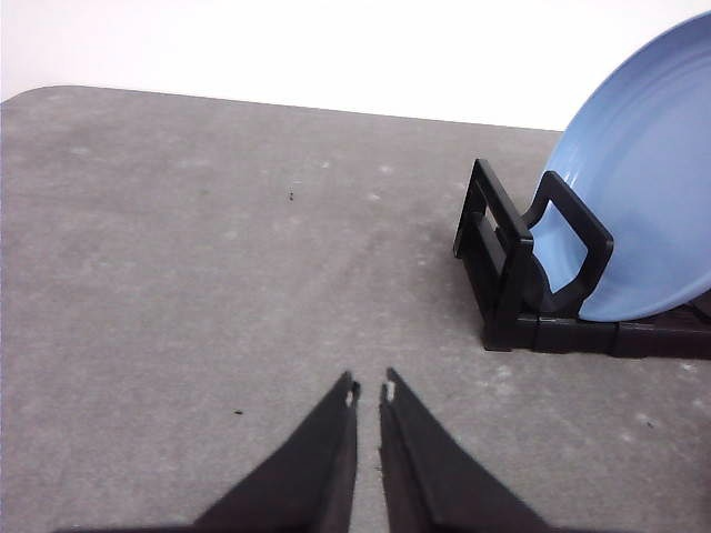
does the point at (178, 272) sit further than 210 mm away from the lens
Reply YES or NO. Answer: YES
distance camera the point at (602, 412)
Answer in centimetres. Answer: 28.0 cm
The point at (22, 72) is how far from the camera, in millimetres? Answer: 669 mm
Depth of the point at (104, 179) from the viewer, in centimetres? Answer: 45.2 cm
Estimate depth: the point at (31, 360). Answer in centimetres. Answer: 26.7 cm
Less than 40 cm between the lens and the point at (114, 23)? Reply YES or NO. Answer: NO
